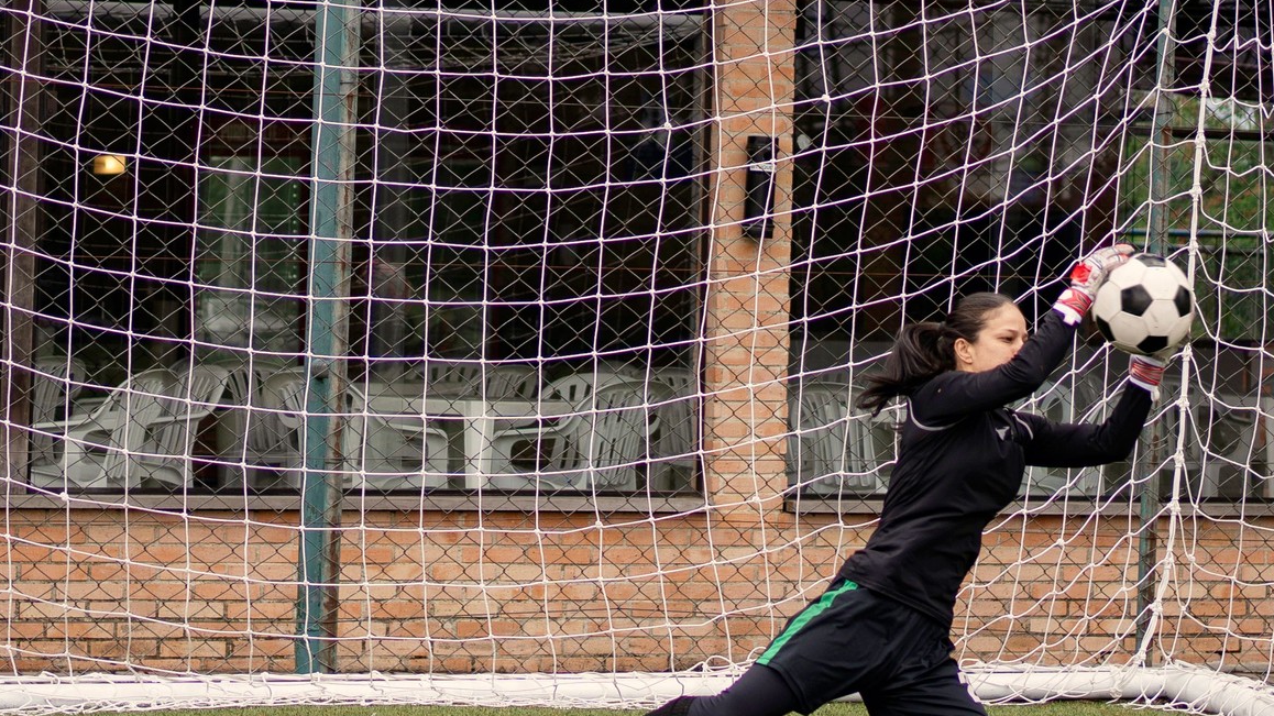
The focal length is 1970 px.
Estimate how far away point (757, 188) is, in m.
6.848
